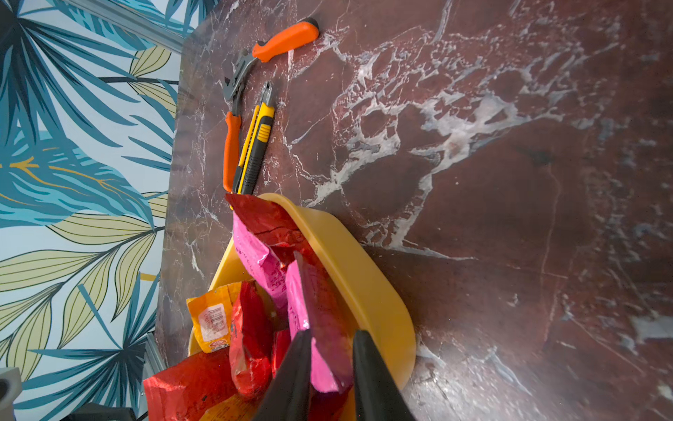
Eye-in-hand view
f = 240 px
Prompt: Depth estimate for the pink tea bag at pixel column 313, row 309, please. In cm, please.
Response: 11.2 cm.

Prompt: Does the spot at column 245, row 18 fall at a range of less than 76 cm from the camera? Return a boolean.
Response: True

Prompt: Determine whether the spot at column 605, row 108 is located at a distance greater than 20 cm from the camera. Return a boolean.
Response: False

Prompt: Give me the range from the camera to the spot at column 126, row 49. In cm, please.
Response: 56.4 cm.

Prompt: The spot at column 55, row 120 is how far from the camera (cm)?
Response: 49.3 cm.

